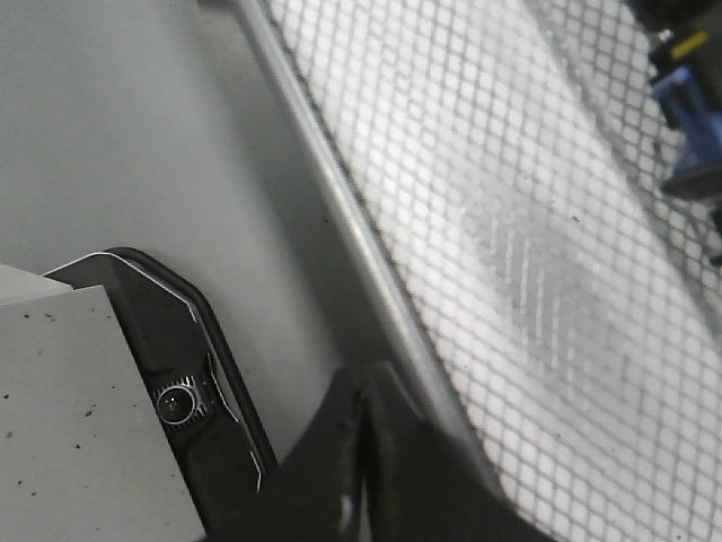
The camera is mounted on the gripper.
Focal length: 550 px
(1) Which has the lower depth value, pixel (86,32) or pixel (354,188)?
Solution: Pixel (354,188)
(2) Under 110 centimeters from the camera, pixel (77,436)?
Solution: Yep
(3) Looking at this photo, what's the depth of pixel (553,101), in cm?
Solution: 21.0 centimeters
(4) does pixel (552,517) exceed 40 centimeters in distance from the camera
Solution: Nope
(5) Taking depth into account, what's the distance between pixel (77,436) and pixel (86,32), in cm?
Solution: 79.5 centimeters
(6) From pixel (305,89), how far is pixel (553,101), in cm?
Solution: 9.3 centimeters
